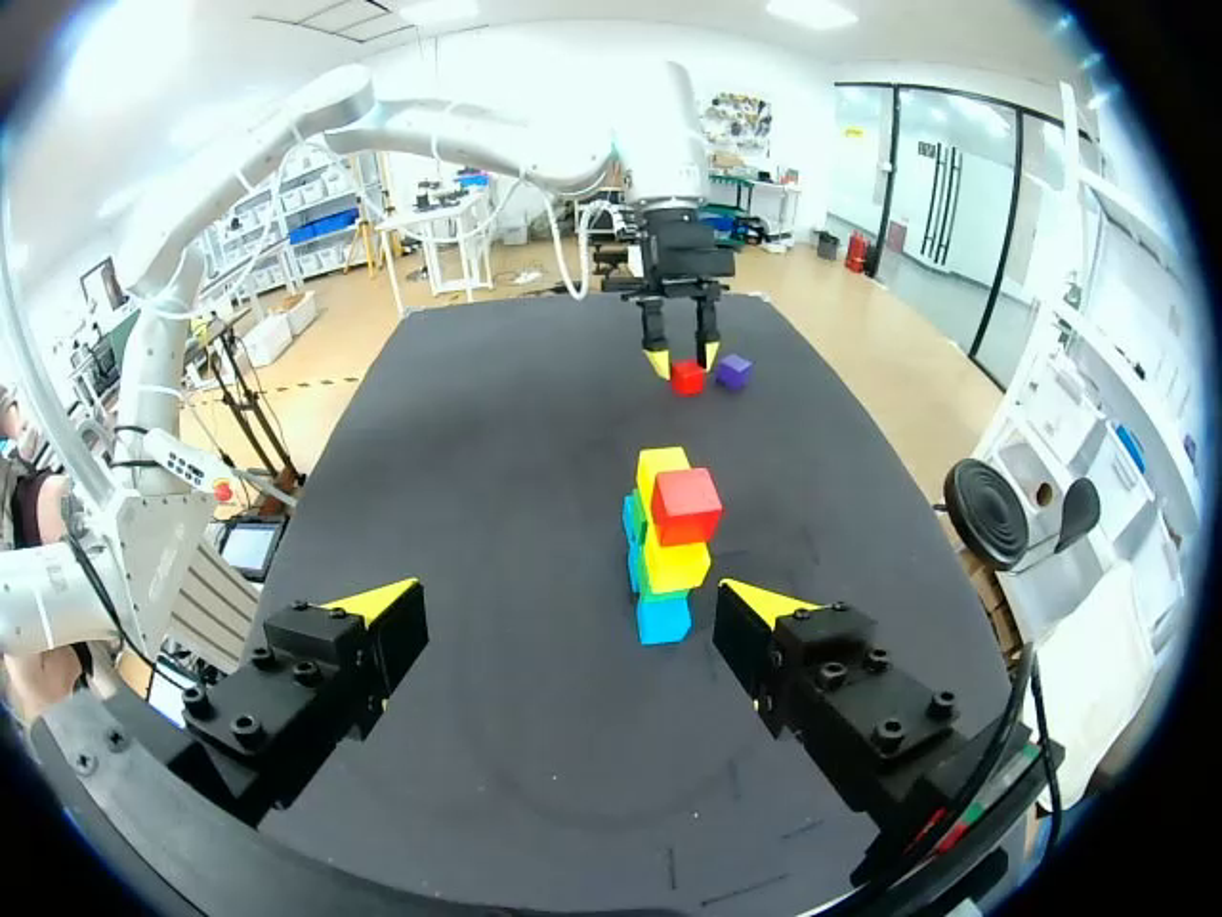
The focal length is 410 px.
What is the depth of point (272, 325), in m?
2.196
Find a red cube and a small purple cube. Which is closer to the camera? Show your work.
Red cube: pixel (684, 505), depth ≈ 19.9 cm
Small purple cube: pixel (732, 367), depth ≈ 46.0 cm
Depths: 19.9 < 46.0
Closer to the camera: red cube
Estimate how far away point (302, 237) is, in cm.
324.0
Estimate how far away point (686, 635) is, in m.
0.257
